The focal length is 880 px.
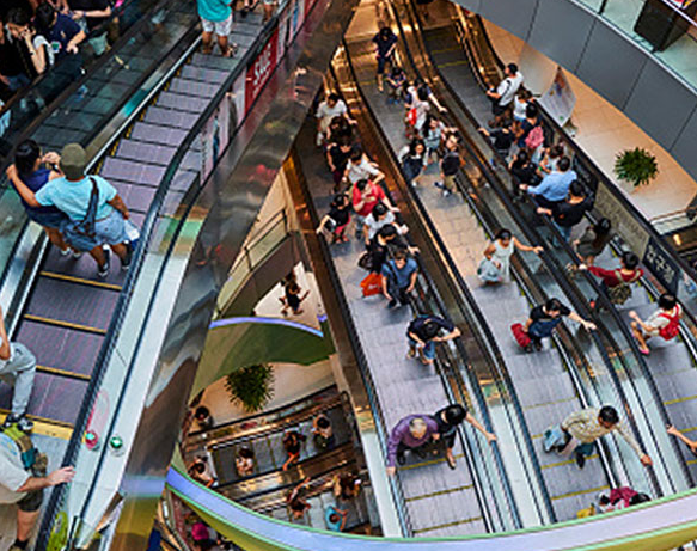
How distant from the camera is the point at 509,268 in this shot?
11.7 m

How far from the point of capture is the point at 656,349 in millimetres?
10845

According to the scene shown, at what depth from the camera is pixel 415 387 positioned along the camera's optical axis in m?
10.4

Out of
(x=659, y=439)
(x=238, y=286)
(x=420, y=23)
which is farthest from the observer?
(x=420, y=23)

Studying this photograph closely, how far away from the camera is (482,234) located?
12.7m

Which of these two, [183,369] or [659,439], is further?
[659,439]

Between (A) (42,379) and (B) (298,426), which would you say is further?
(B) (298,426)

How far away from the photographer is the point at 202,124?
7705 millimetres

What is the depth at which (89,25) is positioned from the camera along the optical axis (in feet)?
27.8

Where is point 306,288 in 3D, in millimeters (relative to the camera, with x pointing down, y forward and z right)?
(233, 15686, -749)

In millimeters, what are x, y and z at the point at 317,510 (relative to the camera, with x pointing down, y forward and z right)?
(3518, 13258, -469)

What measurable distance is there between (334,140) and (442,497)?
4955 millimetres

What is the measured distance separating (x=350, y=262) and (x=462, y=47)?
22.3 feet

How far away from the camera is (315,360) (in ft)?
48.9

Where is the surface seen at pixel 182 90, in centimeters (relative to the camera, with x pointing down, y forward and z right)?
(-199, 930, -178)

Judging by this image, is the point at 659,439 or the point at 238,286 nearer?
the point at 659,439

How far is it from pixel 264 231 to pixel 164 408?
6446 millimetres

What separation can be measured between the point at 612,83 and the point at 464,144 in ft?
7.55

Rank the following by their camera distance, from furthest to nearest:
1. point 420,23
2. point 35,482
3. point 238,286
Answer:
point 420,23 → point 238,286 → point 35,482

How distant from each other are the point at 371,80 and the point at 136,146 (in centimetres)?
727

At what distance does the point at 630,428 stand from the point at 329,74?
792 cm

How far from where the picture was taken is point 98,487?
6.08m

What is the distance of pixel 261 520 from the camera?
26.6ft
